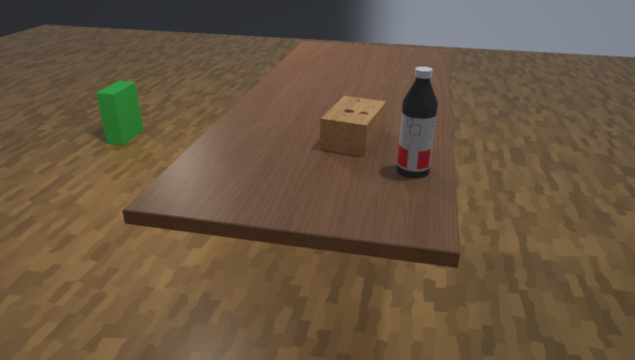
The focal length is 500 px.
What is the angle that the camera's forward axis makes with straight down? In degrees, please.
62 degrees
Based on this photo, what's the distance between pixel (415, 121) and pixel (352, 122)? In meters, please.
0.156 meters
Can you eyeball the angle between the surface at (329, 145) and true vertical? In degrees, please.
0 degrees
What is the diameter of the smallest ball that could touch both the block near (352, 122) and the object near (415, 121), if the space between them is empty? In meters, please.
0.077 meters
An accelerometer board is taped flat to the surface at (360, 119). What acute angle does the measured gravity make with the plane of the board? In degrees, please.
90 degrees
